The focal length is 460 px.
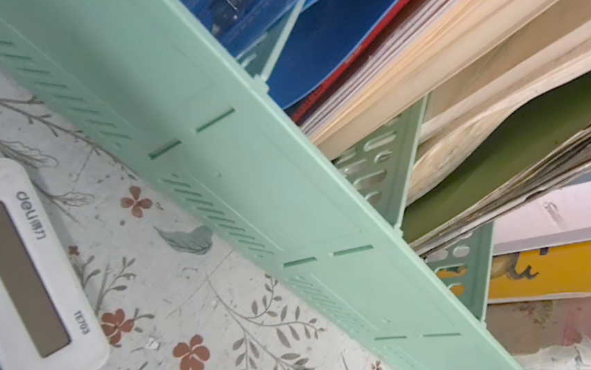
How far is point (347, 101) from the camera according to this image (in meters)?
0.21

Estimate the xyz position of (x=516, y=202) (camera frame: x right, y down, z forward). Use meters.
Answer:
(0.105, 0.008, 0.205)

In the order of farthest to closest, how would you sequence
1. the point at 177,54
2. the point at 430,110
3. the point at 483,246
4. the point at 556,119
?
the point at 483,246 → the point at 430,110 → the point at 556,119 → the point at 177,54

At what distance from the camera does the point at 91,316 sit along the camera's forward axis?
181 millimetres

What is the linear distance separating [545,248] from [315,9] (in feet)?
0.68

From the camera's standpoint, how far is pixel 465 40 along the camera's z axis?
0.17 m

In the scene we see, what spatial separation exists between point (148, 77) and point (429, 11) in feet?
0.32

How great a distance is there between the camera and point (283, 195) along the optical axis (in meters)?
0.19

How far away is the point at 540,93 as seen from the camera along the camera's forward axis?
0.598 ft

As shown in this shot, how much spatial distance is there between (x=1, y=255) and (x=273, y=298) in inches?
4.91

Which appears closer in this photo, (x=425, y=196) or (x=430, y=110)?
(x=430, y=110)

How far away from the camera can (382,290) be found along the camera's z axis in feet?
0.74

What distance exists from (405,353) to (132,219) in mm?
169

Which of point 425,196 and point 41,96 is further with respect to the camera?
point 425,196

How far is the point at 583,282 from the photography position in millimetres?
250

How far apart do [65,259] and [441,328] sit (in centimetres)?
17.3

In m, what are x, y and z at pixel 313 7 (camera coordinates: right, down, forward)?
(0.009, -0.067, 0.196)

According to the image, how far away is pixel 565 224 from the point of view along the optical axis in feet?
0.87

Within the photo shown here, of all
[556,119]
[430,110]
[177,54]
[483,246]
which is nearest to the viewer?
[177,54]

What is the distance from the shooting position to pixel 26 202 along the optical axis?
178mm

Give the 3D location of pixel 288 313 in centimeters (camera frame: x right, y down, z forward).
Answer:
(-0.2, 6.8, 25.9)

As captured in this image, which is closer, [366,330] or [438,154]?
[438,154]

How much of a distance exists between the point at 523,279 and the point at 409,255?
0.13 meters
